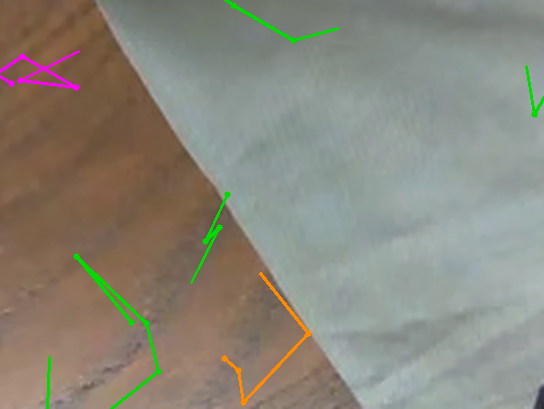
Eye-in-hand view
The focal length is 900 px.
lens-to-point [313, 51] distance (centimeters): 19
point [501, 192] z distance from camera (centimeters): 20
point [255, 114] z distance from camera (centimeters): 19
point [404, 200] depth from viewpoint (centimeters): 20
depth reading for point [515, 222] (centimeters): 20
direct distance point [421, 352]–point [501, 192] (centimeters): 4
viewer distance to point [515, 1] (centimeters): 20
